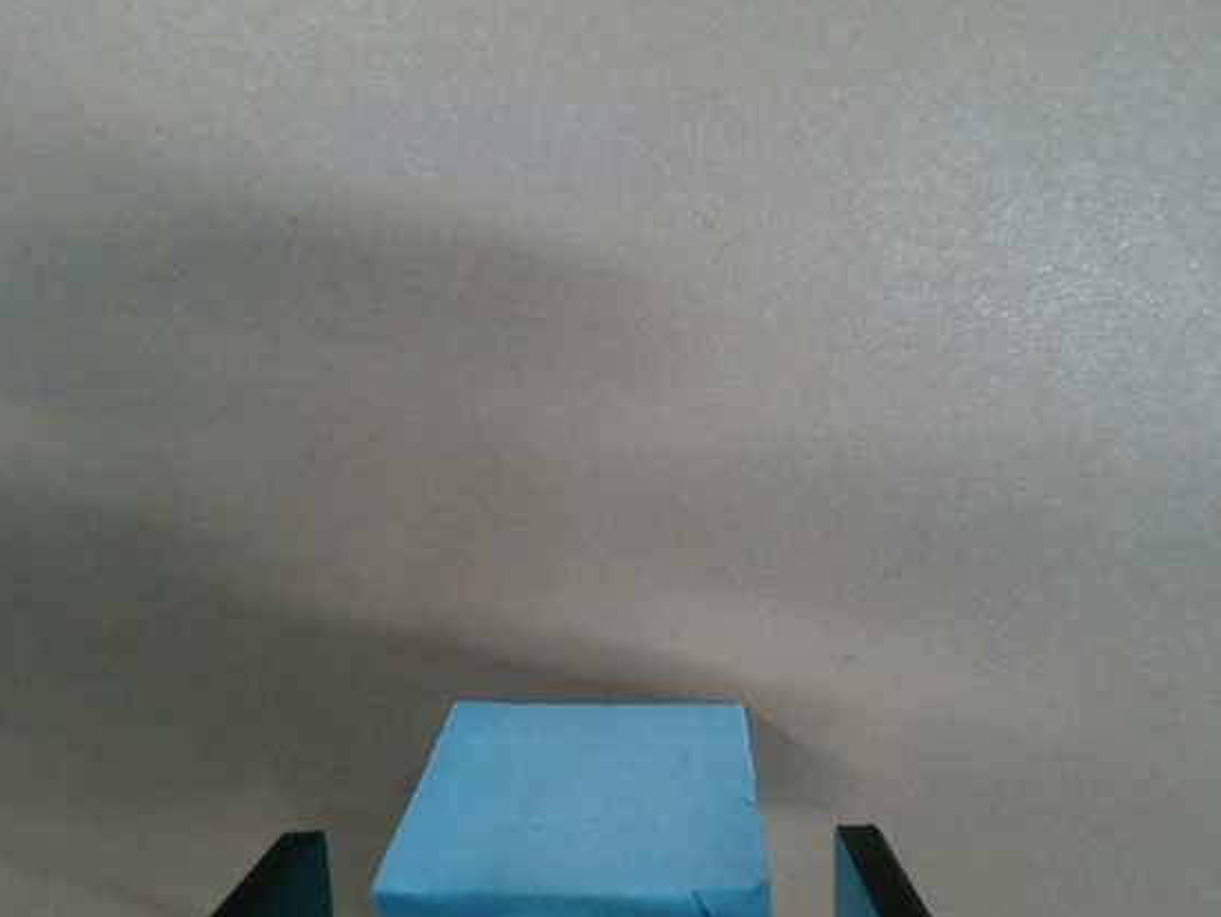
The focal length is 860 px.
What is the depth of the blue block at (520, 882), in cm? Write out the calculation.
Actual size: about 5.8 cm
Endpoints: (376, 882), (767, 882)
Size in the image = 767 - 376 = 391 px
Depth = focal length * actual size / size in the image = 860 * 5.8 / 391 = 12.8 cm
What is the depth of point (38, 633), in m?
0.179
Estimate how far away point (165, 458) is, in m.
0.167
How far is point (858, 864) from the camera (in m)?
0.134
